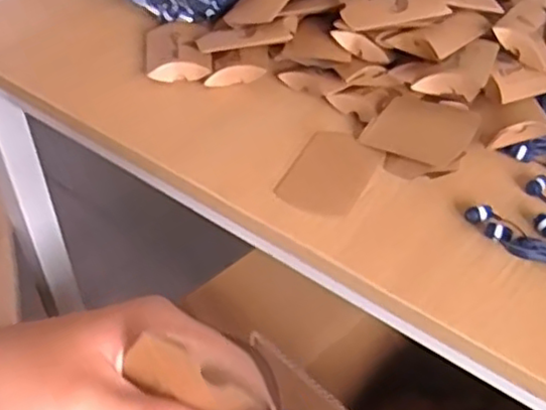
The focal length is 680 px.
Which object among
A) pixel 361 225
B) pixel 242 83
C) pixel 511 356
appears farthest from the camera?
pixel 242 83

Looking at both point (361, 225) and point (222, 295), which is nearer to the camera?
point (361, 225)

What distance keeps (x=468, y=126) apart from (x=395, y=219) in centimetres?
8.8

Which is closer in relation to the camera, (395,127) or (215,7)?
(395,127)

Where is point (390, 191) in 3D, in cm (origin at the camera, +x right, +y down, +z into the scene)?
(8.5, -1.0, 49.2)

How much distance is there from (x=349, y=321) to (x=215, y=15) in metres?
0.375

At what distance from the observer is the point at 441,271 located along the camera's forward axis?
438 mm

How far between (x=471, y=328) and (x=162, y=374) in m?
0.220

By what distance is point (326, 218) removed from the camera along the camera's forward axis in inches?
18.54

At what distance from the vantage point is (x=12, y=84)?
0.584m

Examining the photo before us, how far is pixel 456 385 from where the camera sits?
3.123 ft

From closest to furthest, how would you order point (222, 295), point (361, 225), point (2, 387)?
point (2, 387), point (361, 225), point (222, 295)

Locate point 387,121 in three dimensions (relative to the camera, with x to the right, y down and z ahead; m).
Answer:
(0.088, -0.065, 0.525)

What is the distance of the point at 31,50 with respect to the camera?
622 millimetres

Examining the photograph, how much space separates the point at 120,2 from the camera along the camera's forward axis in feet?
2.136

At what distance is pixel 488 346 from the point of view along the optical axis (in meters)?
0.400

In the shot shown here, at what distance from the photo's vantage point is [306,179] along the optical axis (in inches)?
19.58

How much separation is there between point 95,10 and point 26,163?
0.189 meters

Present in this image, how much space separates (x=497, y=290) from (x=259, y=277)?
414 millimetres

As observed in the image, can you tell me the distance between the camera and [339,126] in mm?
544

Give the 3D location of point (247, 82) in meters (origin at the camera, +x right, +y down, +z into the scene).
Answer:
(-0.021, -0.103, 0.575)

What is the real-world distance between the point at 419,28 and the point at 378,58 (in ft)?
0.135

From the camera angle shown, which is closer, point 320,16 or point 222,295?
point 320,16
